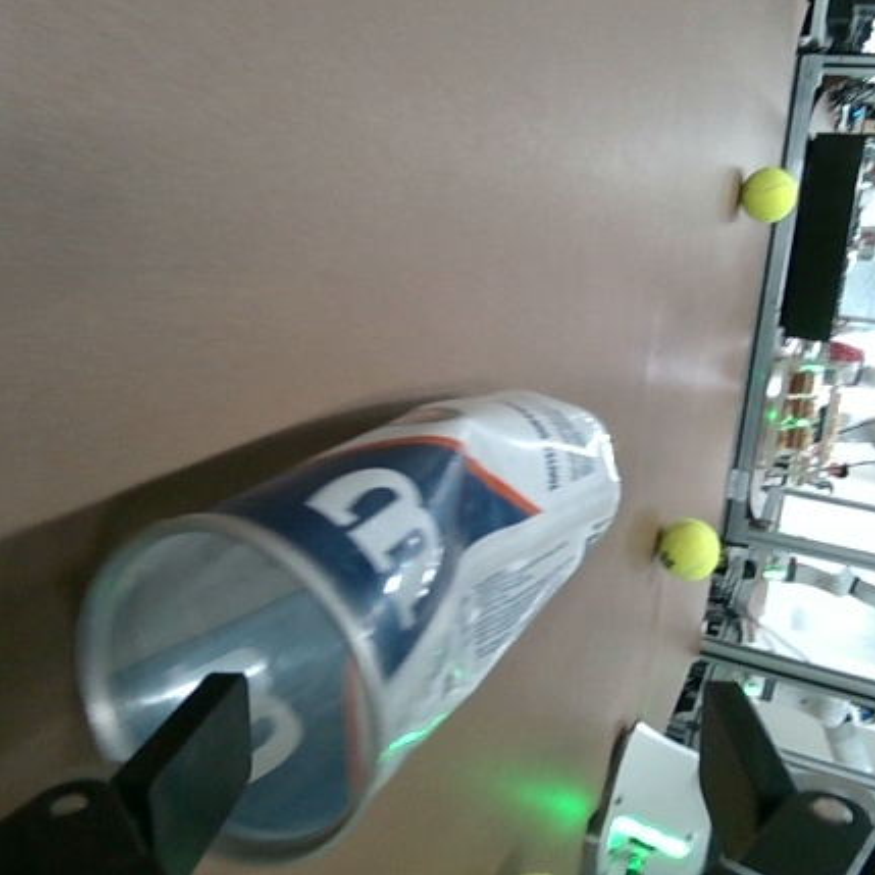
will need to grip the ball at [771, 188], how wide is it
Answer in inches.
Around 2.5 inches across.
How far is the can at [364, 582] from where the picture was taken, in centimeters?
Roughly 17.8 centimeters.
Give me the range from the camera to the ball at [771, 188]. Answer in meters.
It's about 0.980 meters away.
